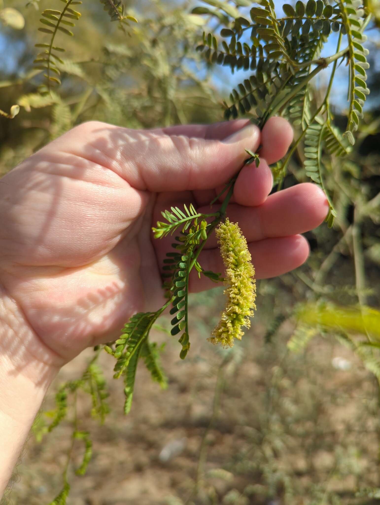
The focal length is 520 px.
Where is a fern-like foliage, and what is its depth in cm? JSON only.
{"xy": [178, 221], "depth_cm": 19.0}
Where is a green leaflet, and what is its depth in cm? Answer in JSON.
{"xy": [315, 159], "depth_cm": 21.9}
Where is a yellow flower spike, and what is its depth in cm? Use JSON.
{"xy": [234, 285], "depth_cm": 18.3}
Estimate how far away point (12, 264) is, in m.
0.245
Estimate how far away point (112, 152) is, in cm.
24.4
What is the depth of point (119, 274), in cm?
27.4
